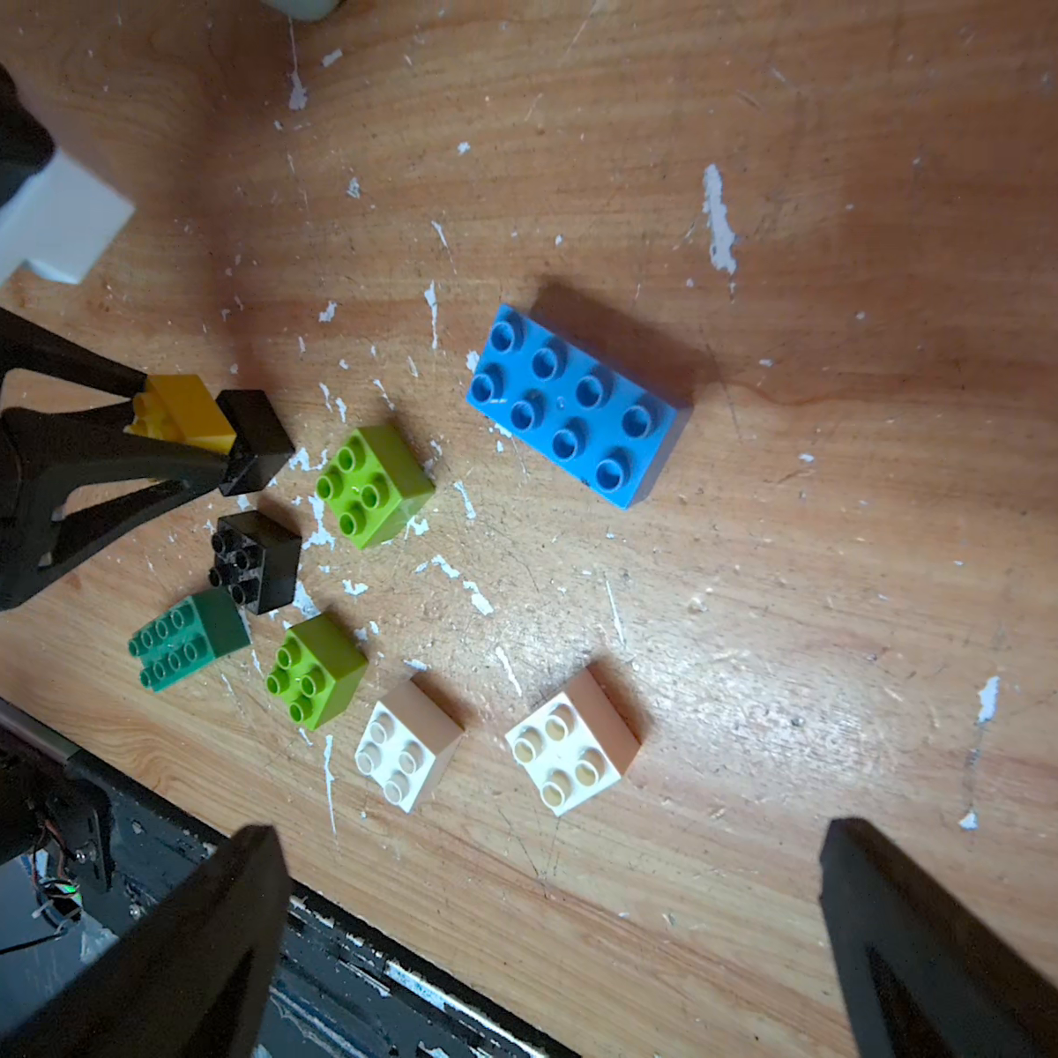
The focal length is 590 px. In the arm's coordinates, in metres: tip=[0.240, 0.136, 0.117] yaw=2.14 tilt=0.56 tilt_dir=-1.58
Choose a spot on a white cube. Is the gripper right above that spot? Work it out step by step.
White cube: pixel (572, 743)
Spot straight below the gripper: (712, 635)
Offset right in the picture ≈ -0.039 m
Offset up in the picture ≈ -0.035 m
Picture right, in the arm's axes = (cos(yaw), sin(yaw)) = (cos(2.14), sin(2.14)) = (-0.539, 0.842)
Picture up, in the arm's axes = (-sin(yaw), cos(yaw)) = (-0.842, -0.539)
Move = offset right × picture right + offset up × picture up = -0.039 × (-0.539, 0.842) + (-0.035) × (-0.842, -0.539) = (0.050, -0.014) m
Goal = tip + move = (0.240, 0.136) + (0.050, -0.014) = (0.290, 0.122) m
Distance to move = √(0.050² + (-0.014)²) = 0.052 m
Lined up (within 0.02 m)? 0.052 ≥ 0.02, so no
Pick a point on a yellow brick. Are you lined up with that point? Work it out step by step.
Yellow brick: pixel (178, 413)
Spot straight below the gripper: (712, 635)
Offset right in the picture ≈ -0.204 m
Offset up in the picture ≈ 0.064 m
Picture right, in the arm's axes = (cos(yaw), sin(yaw)) = (cos(2.14), sin(2.14)) = (-0.539, 0.842)
Picture up, in the arm's axes = (-sin(yaw), cos(yaw)) = (-0.842, -0.539)
Move = offset right × picture right + offset up × picture up = -0.204 × (-0.539, 0.842) + 0.064 × (-0.842, -0.539) = (0.056, -0.206) m
Goal = tip + move = (0.240, 0.136) + (0.056, -0.206) = (0.296, -0.070) m
Distance to move = √(0.056² + (-0.206)²) = 0.213 m
Lined up (within 0.02 m)? 0.213 ≥ 0.02, so no
